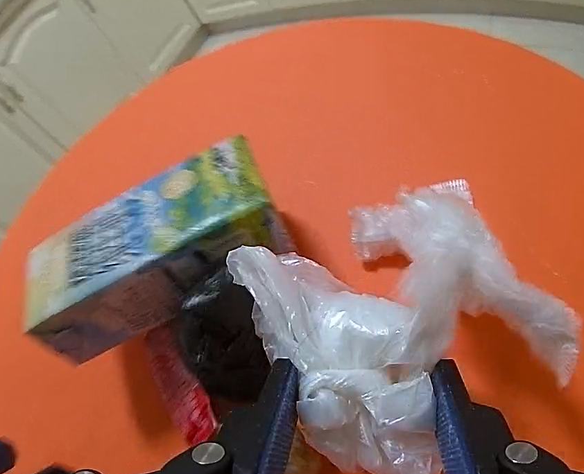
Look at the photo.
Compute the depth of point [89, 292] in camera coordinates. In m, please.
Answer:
Approx. 0.148 m
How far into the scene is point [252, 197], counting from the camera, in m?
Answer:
Approx. 0.151 m
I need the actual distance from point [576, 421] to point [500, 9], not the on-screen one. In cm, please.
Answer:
Approx. 143.3 cm
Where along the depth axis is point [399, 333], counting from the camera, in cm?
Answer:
Approx. 10.6 cm
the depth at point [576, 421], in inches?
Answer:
Approx. 4.4 in
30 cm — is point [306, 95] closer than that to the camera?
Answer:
Yes
